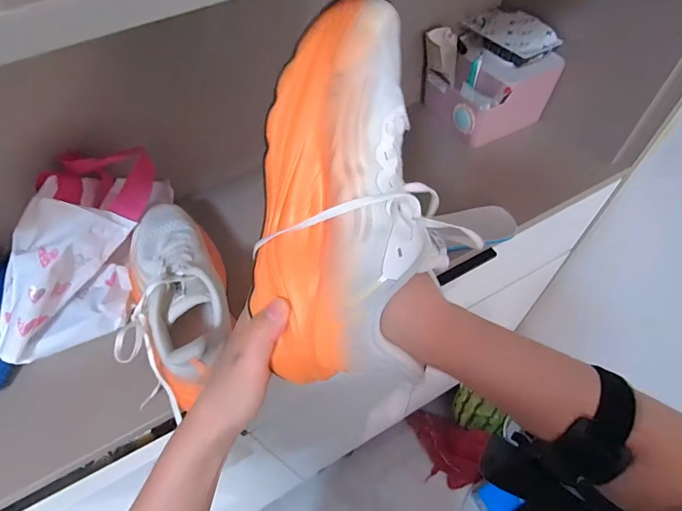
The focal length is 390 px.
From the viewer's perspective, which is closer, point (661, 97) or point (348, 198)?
point (348, 198)

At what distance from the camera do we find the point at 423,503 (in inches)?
49.48

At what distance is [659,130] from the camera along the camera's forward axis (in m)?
0.528

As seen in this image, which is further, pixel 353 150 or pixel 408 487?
pixel 408 487

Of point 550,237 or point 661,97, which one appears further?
point 550,237

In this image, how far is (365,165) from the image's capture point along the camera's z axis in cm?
24.9

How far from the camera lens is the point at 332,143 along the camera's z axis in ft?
0.809

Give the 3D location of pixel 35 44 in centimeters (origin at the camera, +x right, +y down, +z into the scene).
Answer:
(-13.2, -9.1, 16.8)

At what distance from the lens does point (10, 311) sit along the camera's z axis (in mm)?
429

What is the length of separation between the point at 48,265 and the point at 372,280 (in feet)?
1.238

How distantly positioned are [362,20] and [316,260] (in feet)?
0.508

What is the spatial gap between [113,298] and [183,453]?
284 millimetres

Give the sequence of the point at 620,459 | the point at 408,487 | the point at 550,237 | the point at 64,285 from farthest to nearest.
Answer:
1. the point at 408,487
2. the point at 550,237
3. the point at 64,285
4. the point at 620,459

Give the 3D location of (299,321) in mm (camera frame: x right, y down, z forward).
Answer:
(-28, 44, 260)

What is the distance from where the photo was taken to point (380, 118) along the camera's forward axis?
0.255 metres

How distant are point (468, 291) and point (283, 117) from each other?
22.89 inches

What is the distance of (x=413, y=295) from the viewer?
28.2 cm

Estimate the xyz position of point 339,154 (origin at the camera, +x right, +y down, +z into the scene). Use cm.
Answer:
(-0.1, -6.4, 24.6)

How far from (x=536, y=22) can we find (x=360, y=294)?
1.884ft

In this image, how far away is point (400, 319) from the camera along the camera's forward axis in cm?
28.0

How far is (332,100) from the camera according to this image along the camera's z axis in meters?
0.243

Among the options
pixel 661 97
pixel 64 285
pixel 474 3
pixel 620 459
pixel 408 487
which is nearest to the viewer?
pixel 620 459

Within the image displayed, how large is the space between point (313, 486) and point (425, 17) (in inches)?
52.59
